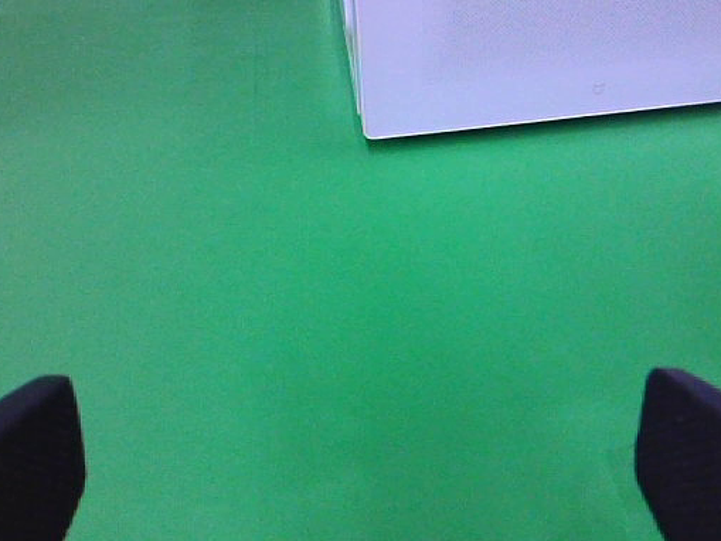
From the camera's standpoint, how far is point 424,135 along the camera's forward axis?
1.857ft

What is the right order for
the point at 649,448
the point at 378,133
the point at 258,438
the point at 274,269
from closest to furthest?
the point at 649,448 → the point at 258,438 → the point at 274,269 → the point at 378,133

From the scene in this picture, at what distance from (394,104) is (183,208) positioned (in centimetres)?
17.8

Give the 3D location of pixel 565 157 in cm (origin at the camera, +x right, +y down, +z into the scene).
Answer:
(15.9, -8.7, 53.8)

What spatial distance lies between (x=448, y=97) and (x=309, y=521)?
0.319 metres

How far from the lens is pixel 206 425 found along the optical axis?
41.0 centimetres

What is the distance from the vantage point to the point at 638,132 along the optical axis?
21.71 inches

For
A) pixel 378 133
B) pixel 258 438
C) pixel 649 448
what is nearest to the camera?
pixel 649 448

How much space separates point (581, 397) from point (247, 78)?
1.345 feet

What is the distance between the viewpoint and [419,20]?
18.57 inches

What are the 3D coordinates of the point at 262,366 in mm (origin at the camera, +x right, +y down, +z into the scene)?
(-60, 59, 434)

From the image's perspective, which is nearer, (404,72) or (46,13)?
(404,72)

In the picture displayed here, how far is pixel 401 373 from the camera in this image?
42.4 cm

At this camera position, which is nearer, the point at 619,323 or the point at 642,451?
the point at 642,451

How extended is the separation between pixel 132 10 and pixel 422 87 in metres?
0.383

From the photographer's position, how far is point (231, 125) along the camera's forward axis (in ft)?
1.945

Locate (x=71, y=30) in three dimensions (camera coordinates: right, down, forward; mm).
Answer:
(-295, -245, 711)

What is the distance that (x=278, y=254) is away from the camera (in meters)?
0.493

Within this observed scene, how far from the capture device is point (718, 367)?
16.25 inches

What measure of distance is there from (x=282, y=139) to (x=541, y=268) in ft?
0.789

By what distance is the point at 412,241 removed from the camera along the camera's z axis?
0.493 metres

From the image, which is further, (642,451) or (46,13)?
(46,13)

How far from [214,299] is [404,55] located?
0.215 m
